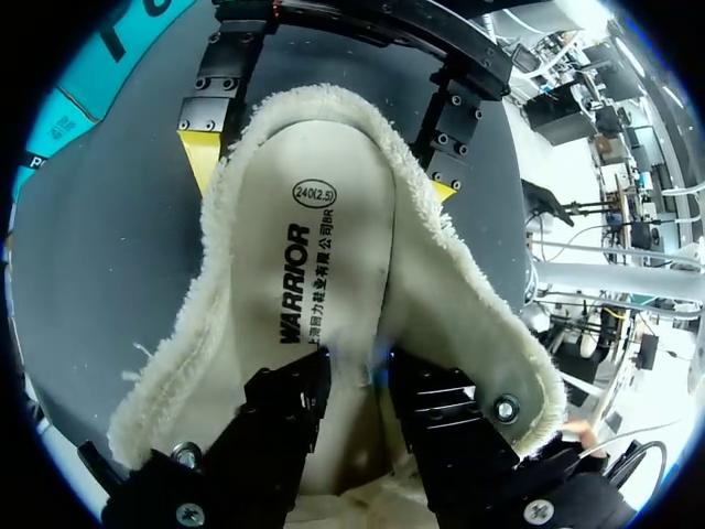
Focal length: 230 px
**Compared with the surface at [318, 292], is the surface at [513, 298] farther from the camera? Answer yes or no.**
Yes.

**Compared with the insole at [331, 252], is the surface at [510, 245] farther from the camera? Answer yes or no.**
Yes.

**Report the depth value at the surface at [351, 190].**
3.7 inches.

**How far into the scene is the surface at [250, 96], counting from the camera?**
3.9 inches.

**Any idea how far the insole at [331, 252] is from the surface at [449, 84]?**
3.5 inches.

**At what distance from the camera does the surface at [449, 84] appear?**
2.6 inches.

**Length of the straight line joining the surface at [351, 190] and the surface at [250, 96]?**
3.6 inches.

